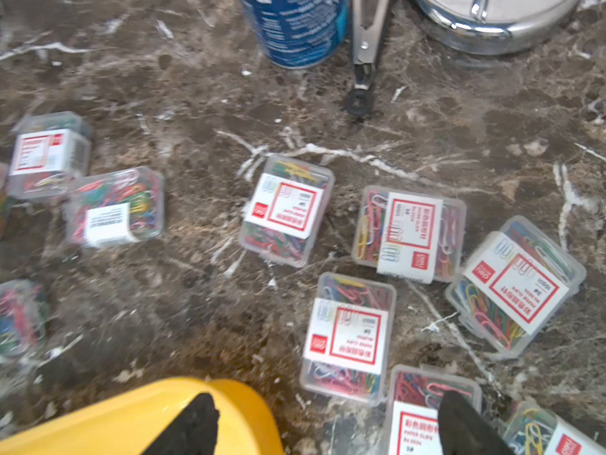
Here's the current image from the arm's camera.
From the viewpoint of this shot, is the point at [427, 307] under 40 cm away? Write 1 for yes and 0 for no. 1
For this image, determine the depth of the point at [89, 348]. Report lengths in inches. About 10.3 in.
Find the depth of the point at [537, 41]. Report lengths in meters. I'd say 0.233 m.
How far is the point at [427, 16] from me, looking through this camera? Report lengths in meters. It's roughly 0.250 m from the lens.
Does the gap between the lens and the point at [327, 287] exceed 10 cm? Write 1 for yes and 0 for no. 1
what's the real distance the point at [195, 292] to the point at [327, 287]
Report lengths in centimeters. Best guess: 10.9 cm.
